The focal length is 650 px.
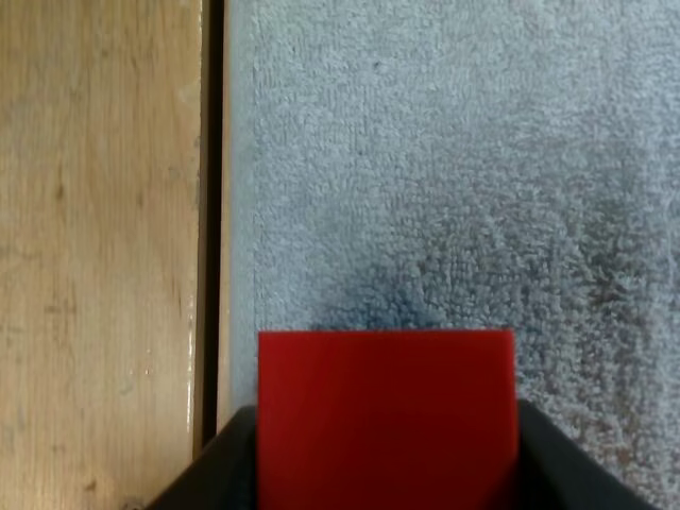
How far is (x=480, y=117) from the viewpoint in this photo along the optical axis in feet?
0.602

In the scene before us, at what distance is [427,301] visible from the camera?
0.180 metres

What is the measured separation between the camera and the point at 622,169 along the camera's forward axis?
180 millimetres

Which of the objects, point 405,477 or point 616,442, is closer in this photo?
point 405,477

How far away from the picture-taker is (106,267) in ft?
0.607

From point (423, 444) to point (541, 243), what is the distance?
0.334 feet

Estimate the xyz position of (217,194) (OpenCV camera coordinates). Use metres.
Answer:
(-0.038, -0.020, 0.188)

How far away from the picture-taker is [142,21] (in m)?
0.190

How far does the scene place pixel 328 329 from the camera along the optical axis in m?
0.181

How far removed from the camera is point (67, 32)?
0.626 ft

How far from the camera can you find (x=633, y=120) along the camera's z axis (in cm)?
18.1

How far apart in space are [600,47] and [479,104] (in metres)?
0.037

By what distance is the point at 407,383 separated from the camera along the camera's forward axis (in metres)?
0.095

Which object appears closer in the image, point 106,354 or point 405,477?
point 405,477

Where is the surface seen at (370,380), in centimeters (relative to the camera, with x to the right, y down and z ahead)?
(0.3, 1.7, 9.5)

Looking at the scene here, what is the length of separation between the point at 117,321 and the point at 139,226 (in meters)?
0.027

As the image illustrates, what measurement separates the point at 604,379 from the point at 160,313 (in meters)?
0.123

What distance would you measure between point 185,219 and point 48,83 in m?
0.057

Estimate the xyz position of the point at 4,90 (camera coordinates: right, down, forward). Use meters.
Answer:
(-0.100, -0.051, 0.190)

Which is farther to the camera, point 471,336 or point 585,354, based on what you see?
point 585,354

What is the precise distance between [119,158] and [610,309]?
0.144 metres
